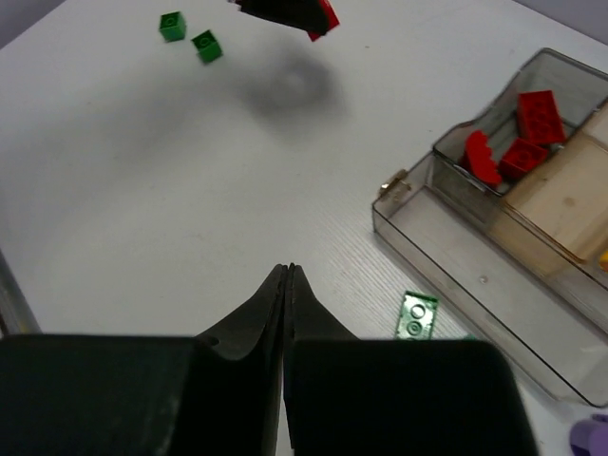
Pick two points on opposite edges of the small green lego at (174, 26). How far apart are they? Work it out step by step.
True span ~ 3.9 cm
Edges: (160, 26), (185, 26)
Span in the image = 185 - 160 = 25 px
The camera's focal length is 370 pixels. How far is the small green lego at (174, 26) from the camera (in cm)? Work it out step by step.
Distance from the camera = focal length * true span / span in the image = 370 * 3.9 / 25 = 57.7 cm
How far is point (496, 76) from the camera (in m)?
0.43
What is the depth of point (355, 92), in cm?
46.3
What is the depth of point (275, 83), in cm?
49.3
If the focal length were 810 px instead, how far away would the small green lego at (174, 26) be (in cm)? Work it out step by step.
Distance from the camera = focal length * true span / span in the image = 810 * 3.9 / 25 = 126.4 cm
